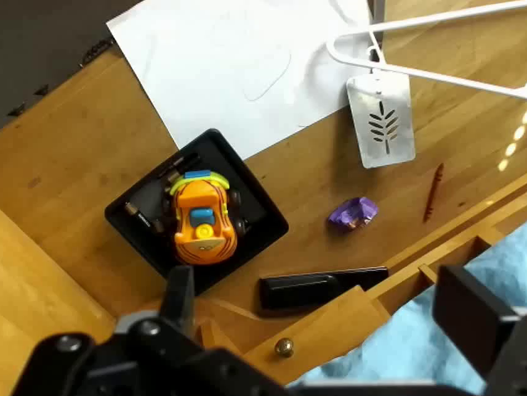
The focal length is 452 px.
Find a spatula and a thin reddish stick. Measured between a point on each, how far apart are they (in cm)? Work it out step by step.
Spatula: pixel (363, 123), depth ~ 56.9 cm
Thin reddish stick: pixel (432, 192), depth ~ 65.6 cm
Gap in the image plane ~ 14.8 cm
Depth gap = 65.6 - 56.9 = 8.7 cm
Straight-line distance = sqrt(gap in the image plane**2 + depth gap**2) = sqrt(14.8**2 + 8.7**2) = 17.2 cm
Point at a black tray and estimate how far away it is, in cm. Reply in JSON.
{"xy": [266, 217], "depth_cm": 62.0}
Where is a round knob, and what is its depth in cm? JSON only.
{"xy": [285, 348], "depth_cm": 48.2}
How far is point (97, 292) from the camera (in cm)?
64.4
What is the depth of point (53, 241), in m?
0.598
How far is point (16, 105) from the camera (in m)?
1.218
